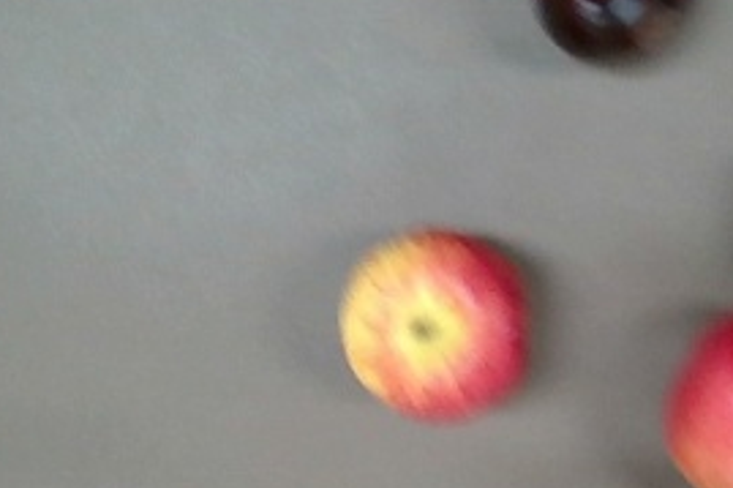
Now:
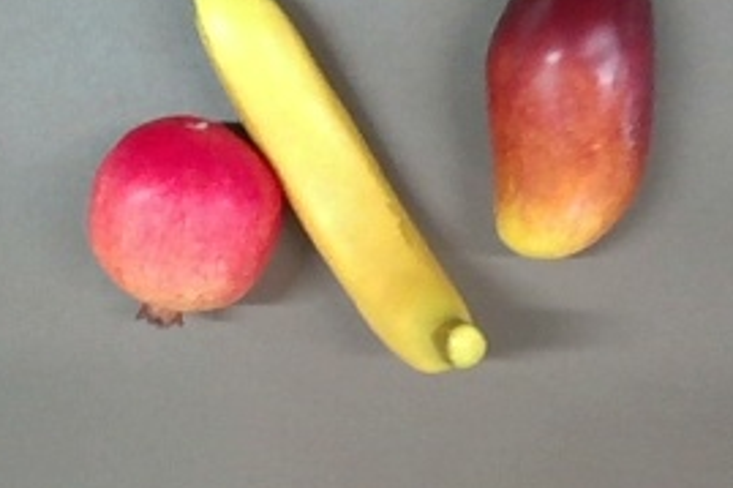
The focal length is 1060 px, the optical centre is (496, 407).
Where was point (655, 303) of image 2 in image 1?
out of view
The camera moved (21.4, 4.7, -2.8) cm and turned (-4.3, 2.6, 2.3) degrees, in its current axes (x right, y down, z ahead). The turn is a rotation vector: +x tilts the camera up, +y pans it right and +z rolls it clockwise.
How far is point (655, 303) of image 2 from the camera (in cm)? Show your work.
In image 1: out of view, so can't triangulate
Estimated depth: about 47.6 cm
